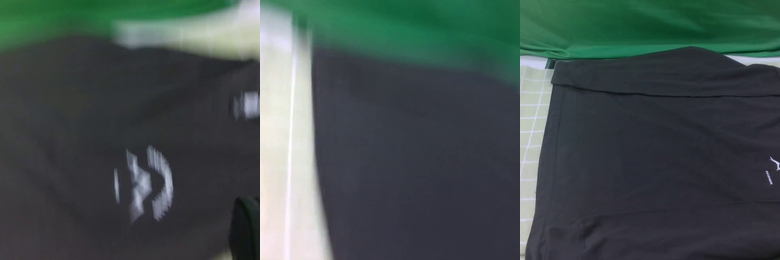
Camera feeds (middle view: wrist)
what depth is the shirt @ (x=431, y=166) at 18.5 inches
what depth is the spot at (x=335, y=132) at 18.2 inches
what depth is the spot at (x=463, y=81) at 23.6 inches
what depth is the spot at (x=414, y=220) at 16.5 inches
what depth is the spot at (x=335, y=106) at 19.2 inches
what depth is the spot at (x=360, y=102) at 19.8 inches
